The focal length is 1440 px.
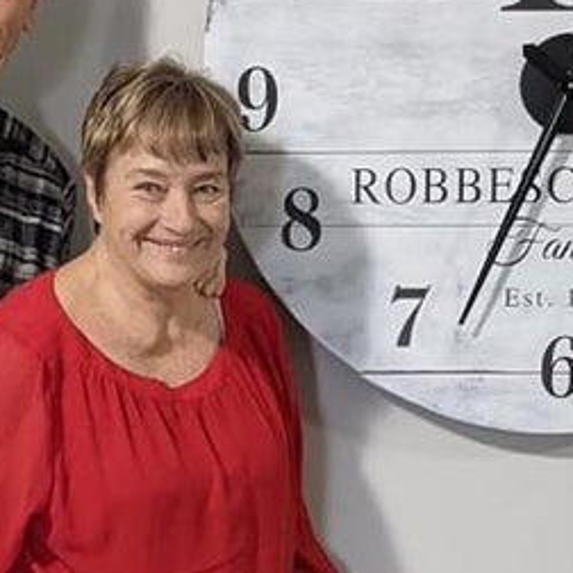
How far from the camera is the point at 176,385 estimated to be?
1.19 meters

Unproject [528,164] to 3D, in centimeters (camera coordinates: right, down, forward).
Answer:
(22, -11, 132)

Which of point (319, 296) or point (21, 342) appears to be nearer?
point (21, 342)

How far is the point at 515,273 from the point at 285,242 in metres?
0.22

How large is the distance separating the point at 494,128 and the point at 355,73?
14 cm

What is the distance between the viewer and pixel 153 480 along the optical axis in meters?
1.13

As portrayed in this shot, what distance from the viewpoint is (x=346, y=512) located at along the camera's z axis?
4.65 feet

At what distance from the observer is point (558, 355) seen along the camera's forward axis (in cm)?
134

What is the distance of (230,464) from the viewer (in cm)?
116

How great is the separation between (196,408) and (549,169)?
1.33 feet

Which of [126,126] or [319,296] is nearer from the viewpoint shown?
[126,126]

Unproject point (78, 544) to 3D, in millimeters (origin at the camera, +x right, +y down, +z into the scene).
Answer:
(-166, 206, 1146)

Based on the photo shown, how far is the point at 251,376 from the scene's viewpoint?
1.23 m

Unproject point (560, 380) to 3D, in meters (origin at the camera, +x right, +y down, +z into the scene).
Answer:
(0.26, 0.09, 1.35)

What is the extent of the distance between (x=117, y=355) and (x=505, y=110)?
0.43 meters

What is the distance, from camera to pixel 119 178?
114 centimetres

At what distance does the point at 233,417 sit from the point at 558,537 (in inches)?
16.2

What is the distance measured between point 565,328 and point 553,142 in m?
0.17

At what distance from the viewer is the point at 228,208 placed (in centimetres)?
117

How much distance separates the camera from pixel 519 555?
1.42 metres

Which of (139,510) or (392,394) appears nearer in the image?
(139,510)
